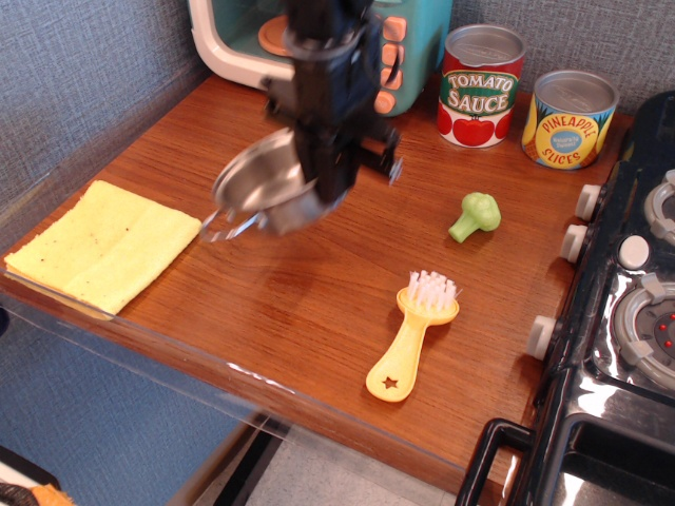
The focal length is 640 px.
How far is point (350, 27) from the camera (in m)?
0.333
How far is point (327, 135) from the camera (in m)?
0.378
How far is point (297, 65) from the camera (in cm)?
34.6
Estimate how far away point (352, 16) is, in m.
0.319
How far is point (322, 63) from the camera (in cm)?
33.1
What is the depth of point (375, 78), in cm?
36.9
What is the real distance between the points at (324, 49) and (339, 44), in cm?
0.8
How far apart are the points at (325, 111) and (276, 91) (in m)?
0.043
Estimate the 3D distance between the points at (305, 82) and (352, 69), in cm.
2.7
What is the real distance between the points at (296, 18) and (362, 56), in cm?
4.5
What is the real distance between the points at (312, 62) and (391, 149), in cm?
6.3
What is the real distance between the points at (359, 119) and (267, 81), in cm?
6.9
